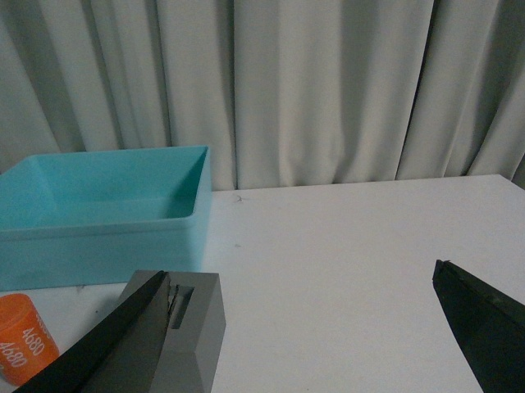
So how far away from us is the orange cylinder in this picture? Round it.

Roughly 30 centimeters

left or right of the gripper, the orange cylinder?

Left

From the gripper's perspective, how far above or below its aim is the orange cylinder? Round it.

Down by 20 centimeters

